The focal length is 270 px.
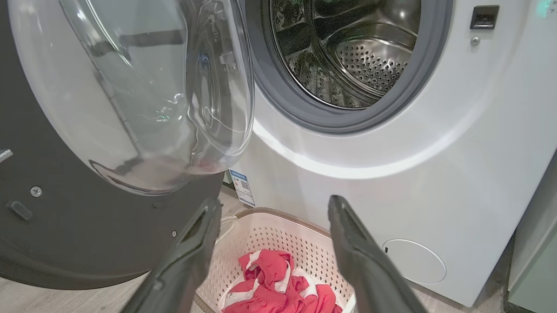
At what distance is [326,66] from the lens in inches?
30.32

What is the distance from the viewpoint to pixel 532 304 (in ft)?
1.241

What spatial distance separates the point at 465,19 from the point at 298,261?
0.509 m

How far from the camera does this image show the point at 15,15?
150 millimetres

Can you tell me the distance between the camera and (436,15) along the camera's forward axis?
292 mm

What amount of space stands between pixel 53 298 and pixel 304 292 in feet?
2.168

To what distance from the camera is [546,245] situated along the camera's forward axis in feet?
1.075

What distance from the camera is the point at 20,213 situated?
0.155 m

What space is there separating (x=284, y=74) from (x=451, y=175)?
350 mm

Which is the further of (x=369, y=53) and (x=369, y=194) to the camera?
(x=369, y=53)

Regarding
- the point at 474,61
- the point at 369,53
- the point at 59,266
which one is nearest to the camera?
the point at 59,266

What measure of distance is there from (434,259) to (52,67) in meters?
0.556

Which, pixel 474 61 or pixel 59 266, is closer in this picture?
pixel 59 266

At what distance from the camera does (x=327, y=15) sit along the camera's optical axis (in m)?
0.726

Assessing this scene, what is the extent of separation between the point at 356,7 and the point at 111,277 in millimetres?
772

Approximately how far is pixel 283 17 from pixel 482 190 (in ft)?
1.835

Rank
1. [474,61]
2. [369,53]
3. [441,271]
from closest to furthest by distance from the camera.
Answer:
[474,61] → [441,271] → [369,53]

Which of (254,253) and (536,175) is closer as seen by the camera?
(536,175)

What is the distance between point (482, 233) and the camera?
0.369m

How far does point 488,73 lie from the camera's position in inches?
11.24

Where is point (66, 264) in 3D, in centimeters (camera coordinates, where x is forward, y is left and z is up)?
(18.0, 15.3, -7.8)

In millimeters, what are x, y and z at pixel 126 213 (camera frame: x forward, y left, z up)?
(231, 137, -52)

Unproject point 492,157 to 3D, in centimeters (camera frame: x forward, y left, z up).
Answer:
(31.1, -25.4, -0.1)
